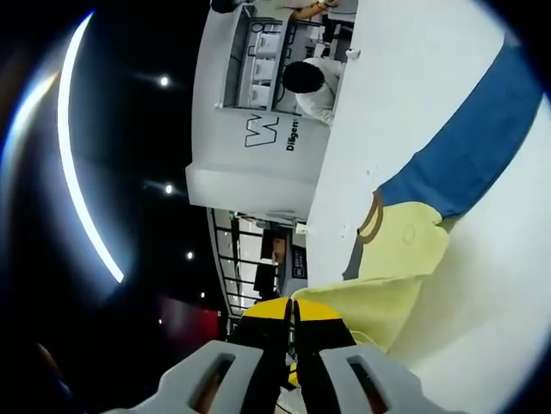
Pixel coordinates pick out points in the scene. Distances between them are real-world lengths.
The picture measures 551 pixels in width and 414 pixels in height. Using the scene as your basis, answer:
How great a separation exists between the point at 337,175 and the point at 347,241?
1.030ft

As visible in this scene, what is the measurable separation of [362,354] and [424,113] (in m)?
0.374

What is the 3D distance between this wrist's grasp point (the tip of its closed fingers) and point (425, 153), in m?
0.296

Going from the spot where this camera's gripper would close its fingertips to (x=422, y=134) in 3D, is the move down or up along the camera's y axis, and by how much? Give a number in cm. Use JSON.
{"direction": "up", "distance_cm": 20.0}

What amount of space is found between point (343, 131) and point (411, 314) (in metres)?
0.716

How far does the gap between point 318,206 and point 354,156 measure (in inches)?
17.53

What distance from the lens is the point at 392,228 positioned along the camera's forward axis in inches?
12.31

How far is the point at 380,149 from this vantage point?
0.391m

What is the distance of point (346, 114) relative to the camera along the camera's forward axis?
0.672 meters

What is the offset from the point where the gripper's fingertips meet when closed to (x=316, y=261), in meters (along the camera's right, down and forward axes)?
(0.139, 0.164, 0.694)

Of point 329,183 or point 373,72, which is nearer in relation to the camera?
point 373,72

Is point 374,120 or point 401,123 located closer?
point 401,123

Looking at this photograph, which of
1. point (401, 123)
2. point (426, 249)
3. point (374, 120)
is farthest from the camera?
point (374, 120)

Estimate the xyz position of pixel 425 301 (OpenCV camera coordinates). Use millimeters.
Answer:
(202, 124, 178)

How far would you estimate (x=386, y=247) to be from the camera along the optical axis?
0.319 m

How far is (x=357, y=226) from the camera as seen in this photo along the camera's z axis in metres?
0.479

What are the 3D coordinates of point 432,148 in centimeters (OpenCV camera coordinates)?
(24.3, -10.8, 21.0)

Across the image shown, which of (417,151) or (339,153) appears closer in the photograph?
(417,151)

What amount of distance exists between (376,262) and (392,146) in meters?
0.262

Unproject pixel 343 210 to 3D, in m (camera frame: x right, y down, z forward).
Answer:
(0.204, -0.013, 0.599)

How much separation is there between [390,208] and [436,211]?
136 mm

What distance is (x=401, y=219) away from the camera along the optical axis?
286 millimetres

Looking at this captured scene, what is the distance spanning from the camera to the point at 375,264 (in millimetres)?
346

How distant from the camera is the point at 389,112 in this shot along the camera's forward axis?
344 mm

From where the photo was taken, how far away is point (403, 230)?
10.84 inches

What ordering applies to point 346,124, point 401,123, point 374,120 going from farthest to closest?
point 346,124 → point 374,120 → point 401,123
